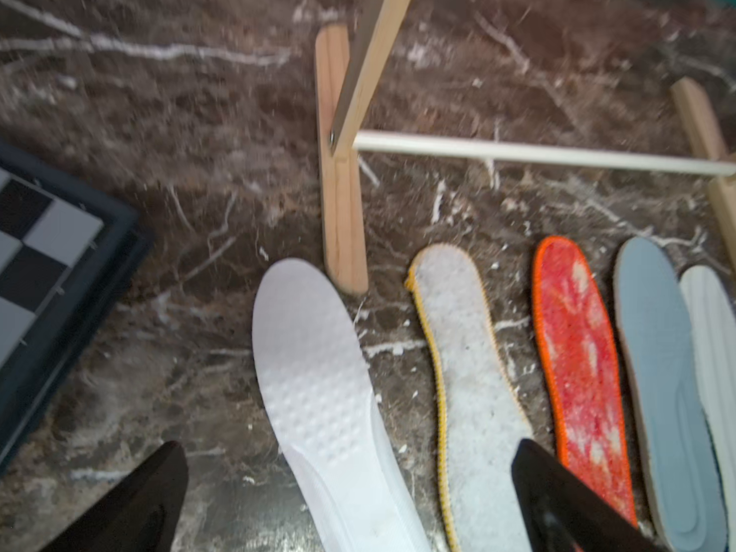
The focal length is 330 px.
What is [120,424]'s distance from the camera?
19.5cm

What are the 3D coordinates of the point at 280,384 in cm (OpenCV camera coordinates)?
(-5.9, 6.8, 22.2)

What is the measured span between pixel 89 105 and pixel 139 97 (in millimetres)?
35

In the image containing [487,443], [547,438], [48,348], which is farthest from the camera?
[547,438]

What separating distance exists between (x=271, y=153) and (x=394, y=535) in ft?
0.873

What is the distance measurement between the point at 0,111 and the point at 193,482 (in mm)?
270

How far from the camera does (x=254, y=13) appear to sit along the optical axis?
0.285 meters

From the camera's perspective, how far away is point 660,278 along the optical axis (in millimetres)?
330

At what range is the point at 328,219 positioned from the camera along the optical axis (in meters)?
0.248

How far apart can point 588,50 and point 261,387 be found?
1.572 ft

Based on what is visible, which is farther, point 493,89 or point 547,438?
point 493,89

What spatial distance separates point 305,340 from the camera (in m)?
0.232

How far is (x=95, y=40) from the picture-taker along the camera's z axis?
242 mm

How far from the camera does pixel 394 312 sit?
10.20 inches

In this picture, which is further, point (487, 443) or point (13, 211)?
point (487, 443)

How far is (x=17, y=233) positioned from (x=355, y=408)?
0.220 m

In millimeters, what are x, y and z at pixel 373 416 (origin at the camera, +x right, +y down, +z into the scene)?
(3, 89, 230)

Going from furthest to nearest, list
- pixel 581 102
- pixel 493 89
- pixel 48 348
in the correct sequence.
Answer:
pixel 581 102
pixel 493 89
pixel 48 348

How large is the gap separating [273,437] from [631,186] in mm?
404

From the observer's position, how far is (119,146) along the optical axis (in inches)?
9.05

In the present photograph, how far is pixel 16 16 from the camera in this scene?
229 mm

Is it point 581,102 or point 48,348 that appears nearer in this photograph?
point 48,348

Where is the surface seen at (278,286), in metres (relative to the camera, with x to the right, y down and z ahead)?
(-0.064, 0.007, 0.234)
